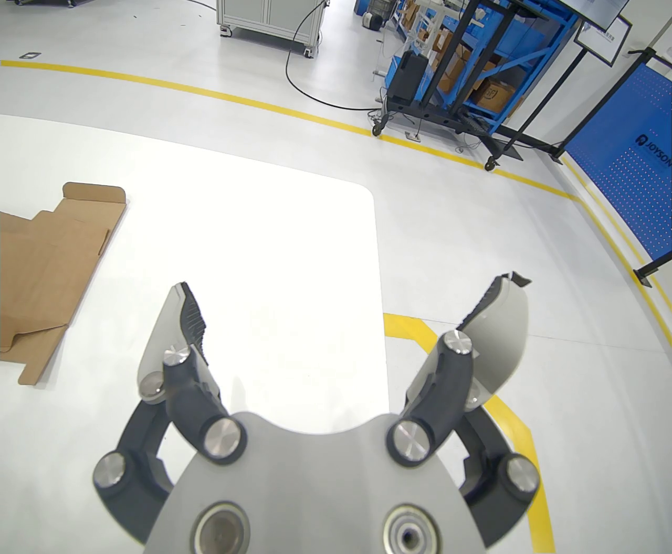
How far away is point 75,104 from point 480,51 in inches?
113.78

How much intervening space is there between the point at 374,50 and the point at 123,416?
4.19m

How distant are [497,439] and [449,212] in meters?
1.63

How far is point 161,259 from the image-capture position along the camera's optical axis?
0.29 metres

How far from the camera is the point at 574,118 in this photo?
2410 mm

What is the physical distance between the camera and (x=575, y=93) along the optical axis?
2.21 meters

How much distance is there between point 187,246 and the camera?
30.6 centimetres

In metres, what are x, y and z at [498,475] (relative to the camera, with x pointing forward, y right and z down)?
(0.062, 0.047, 0.057)

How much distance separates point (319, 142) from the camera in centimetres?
162.4

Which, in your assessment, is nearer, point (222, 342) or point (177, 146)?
point (222, 342)

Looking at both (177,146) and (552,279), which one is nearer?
(177,146)

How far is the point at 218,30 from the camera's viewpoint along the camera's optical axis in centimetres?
242.3

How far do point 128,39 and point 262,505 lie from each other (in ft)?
10.54

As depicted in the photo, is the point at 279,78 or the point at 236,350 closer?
the point at 236,350

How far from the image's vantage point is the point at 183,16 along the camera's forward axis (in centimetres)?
248.7

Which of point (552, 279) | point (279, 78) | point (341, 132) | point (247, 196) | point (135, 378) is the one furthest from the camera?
point (279, 78)

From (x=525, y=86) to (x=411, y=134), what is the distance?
126.9cm

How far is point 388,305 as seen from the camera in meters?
1.05

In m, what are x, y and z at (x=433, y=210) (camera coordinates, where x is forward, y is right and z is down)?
(1.481, 0.640, -0.325)

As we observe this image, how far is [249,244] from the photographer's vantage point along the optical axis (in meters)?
0.33

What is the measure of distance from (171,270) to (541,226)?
7.270 ft

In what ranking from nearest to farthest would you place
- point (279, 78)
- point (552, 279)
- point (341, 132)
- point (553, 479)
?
point (553, 479)
point (552, 279)
point (341, 132)
point (279, 78)

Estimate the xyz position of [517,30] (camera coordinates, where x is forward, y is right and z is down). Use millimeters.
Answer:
(1806, 1559, -1894)
